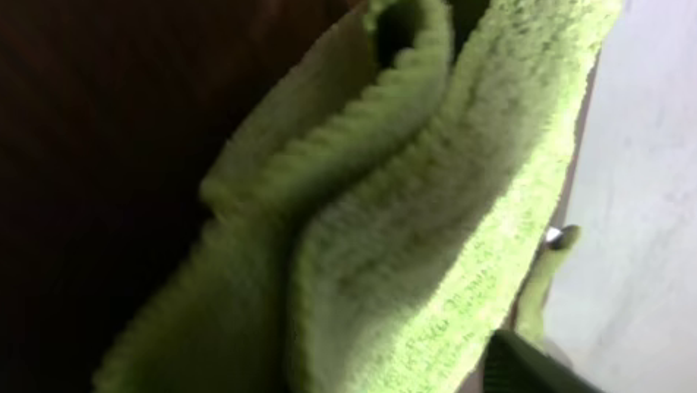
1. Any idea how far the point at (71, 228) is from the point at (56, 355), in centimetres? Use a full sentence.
Measured in 3D, the distance from the point at (71, 228) to the point at (56, 355) is 2.2 centimetres.
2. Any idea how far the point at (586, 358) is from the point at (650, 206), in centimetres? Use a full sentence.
Measured in 3D, the distance from the point at (586, 358) to the point at (650, 206) is 70.5 centimetres.
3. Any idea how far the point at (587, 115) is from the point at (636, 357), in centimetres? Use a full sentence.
Measured in 3D, the distance from the point at (587, 115) to the point at (636, 357) is 75.5 centimetres.
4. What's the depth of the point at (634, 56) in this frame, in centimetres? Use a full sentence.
Measured from the camera, the point at (634, 56) is 47.4 centimetres away.
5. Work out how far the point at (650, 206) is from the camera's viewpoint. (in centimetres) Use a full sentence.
From the lens, the point at (650, 206) is about 64.9 centimetres away.
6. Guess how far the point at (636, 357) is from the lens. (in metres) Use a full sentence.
The point at (636, 357) is at a depth of 1.065 metres.
